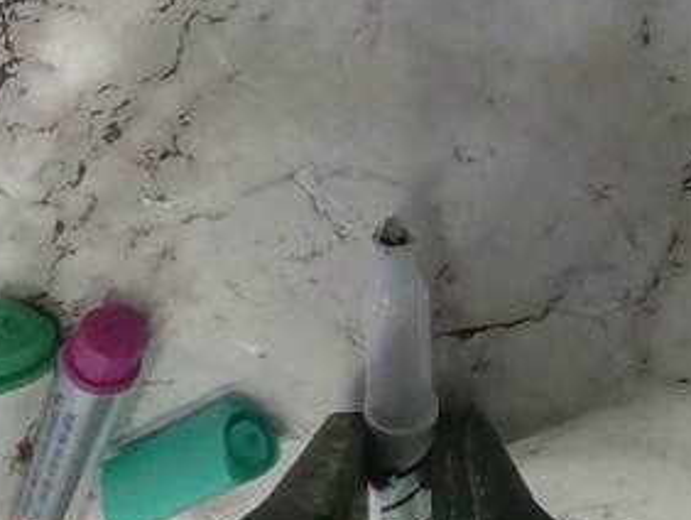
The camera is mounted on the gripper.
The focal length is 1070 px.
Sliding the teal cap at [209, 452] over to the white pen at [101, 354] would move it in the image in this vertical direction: up.
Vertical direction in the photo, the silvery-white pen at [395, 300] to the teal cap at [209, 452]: down.
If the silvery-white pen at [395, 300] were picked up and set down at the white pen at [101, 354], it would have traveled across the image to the left.
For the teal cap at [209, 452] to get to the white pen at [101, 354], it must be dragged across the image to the left.
